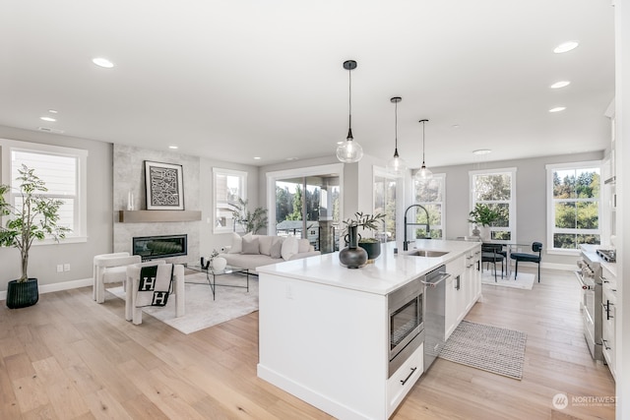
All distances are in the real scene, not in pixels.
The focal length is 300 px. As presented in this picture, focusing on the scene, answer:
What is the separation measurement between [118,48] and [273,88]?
1359 millimetres

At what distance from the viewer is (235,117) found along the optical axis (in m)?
4.12

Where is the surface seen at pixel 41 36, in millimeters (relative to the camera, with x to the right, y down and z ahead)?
(-2017, -1279, 2219)

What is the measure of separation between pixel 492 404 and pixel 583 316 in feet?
7.58

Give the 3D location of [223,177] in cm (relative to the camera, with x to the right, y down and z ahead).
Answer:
(-231, -82, 761)

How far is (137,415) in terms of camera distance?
6.41 feet

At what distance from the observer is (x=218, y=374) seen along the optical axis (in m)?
2.45

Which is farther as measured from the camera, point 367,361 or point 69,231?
point 69,231

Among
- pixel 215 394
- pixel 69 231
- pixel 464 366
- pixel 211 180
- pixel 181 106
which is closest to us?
pixel 215 394

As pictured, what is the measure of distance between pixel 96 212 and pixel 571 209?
31.9ft

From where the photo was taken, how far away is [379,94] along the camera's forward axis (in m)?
3.31

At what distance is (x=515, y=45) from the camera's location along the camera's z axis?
2334mm

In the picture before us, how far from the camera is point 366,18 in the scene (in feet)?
6.63

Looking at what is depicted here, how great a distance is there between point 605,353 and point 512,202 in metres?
5.53

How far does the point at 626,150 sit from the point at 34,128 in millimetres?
6630

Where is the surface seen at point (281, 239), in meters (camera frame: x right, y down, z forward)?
(-0.65, 0.56, 5.72)

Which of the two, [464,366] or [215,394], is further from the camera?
[464,366]

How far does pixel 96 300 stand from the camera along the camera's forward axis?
14.2ft

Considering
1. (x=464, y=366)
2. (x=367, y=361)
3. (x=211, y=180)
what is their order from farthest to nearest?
(x=211, y=180) > (x=464, y=366) > (x=367, y=361)

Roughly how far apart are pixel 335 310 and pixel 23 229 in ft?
16.1

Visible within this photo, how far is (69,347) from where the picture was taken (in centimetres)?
292

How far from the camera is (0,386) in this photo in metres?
2.28

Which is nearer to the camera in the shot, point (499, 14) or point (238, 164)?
point (499, 14)
